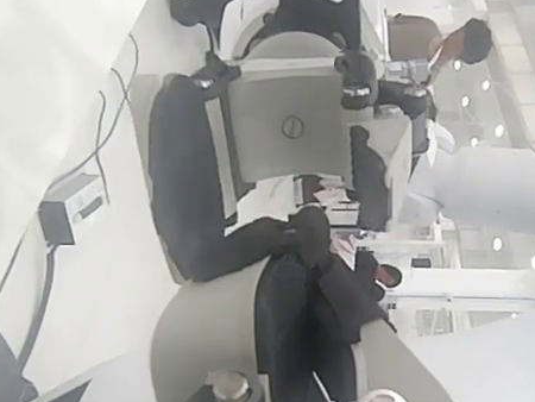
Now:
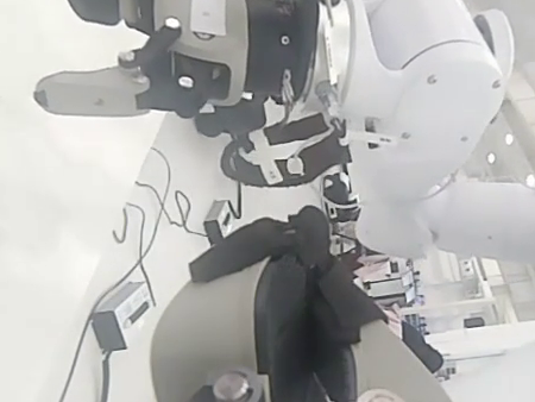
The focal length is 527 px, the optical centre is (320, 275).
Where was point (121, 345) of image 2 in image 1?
[69, 240]
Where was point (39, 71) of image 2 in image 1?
out of view
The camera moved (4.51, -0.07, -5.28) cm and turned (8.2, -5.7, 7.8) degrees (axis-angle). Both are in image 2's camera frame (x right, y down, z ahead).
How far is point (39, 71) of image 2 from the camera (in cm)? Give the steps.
Match in image 1: out of view, so can't triangulate
Estimated depth ≈ 45.4 cm
